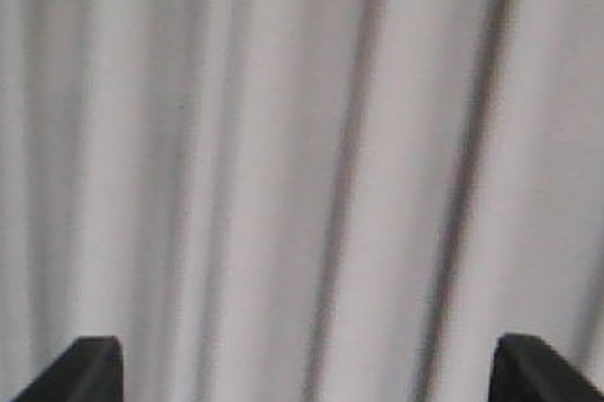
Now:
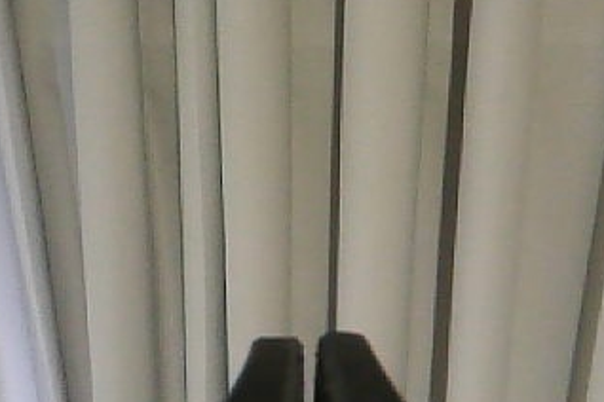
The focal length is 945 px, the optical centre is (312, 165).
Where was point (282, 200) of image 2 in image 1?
[278, 262]
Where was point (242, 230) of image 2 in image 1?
[235, 288]
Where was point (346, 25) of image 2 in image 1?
[363, 102]
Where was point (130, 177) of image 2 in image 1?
[130, 221]
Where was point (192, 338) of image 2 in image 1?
[174, 384]
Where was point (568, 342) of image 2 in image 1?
out of view
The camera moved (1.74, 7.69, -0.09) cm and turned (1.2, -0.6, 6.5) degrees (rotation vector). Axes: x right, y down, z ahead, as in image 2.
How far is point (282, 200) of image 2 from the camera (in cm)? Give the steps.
Match in image 1: (278, 262)
Lens distortion: small
With the camera's turn undone = (278, 262) rotated by (-1.2, 0.6, -6.5) degrees = (300, 285)
Shift in y = 285 − 200 = 85 px
Pixels from centre = 285 − 165 = 120 px
Depth = (focal length × move down − pixels from centre × move ahead) ÷ shift = (945 × 7.69 − 120 × (-0.09)) ÷ 85 = (7267.05 − (-10.8)) ÷ 85 = 7277.85 ÷ 85 = 85.6 cm
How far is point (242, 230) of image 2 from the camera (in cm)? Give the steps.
Match in image 1: (235, 288)
Lens distortion: small
With the camera's turn undone = (235, 288) rotated by (-1.2, 0.6, -6.5) degrees = (260, 315)
Shift in y = 315 − 230 = 85 px
Pixels from centre = 315 − 165 = 150 px
Depth = (focal length × move down − pixels from centre × move ahead) ÷ shift = (945 × 7.69 − 150 × (-0.09)) ÷ 85 = (7267.05 − (-13.5)) ÷ 85 = 7280.55 ÷ 85 = 85.7 cm
